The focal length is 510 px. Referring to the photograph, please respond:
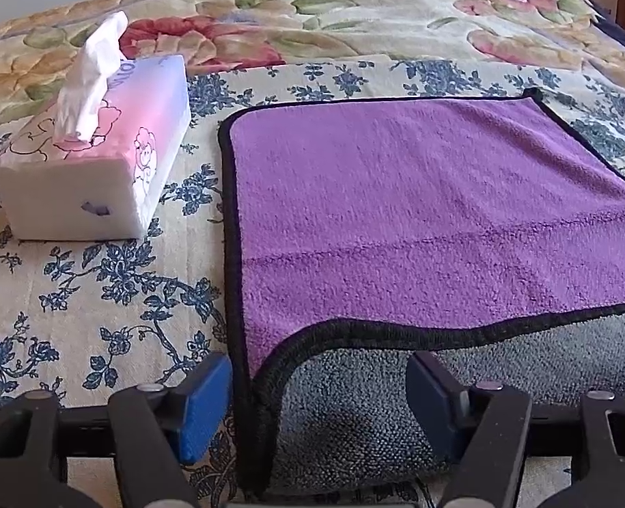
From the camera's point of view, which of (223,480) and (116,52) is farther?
(116,52)

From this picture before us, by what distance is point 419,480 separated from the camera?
0.561 ft

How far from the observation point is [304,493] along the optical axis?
15.4cm

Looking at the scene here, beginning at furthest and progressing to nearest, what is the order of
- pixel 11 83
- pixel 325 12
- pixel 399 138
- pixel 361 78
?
1. pixel 325 12
2. pixel 11 83
3. pixel 361 78
4. pixel 399 138

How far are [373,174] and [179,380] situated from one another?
0.18 m

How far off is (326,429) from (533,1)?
90.7cm

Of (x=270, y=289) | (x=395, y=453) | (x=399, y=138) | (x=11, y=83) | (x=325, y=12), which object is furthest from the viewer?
(x=325, y=12)

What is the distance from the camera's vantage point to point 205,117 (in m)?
0.40

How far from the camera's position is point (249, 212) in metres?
0.29

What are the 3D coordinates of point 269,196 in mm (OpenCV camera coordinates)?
(-26, -34, 304)

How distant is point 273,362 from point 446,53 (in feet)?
1.72

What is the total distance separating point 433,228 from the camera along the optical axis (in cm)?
28.0

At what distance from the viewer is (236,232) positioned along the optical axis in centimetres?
27.8

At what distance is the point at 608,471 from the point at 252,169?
291 mm

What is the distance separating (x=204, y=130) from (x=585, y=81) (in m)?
0.42

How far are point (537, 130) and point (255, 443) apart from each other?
1.141 ft

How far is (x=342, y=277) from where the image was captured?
25.0cm

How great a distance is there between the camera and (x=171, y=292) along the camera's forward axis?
246 millimetres

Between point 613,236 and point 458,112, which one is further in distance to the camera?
point 458,112

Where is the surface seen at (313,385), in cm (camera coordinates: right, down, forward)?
(0.0, 4.3, 16.2)

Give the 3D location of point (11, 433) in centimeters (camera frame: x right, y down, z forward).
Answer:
(-5.9, 3.5, 8.2)

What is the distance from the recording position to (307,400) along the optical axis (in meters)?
0.16
